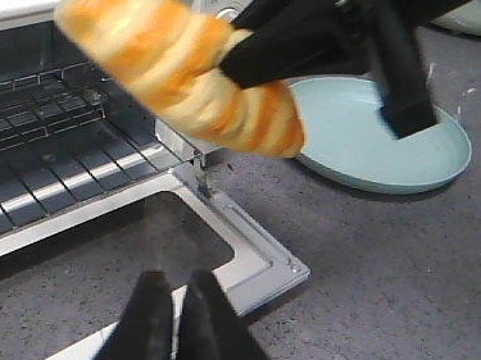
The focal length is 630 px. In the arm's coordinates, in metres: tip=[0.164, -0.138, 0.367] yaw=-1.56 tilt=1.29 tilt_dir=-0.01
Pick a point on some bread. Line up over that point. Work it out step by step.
Bread: at (180, 68)
Spot straight below the gripper: below the image
Error right in the image ≈ 0.006 m
Error up in the image ≈ 0.189 m
Image right, in the arm's axes = (cos(yaw), sin(yaw)) = (cos(-1.56), sin(-1.56)) = (0.011, -1.000)
Image up, in the arm's axes = (-sin(yaw), cos(yaw)) = (1.000, 0.011)
Move = error right × image right + error up × image up = 0.006 × (0.011, -1.000) + 0.189 × (1.000, 0.011) = (0.189, -0.004) m
Target = tip + move = (0.164, -0.138) + (0.189, -0.004) = (0.353, -0.142) m
Length of the move = √(0.189² + (-0.004)²) = 0.189 m
Lined up before the move (within 0.02 m)? 0.189 ≥ 0.02, so no
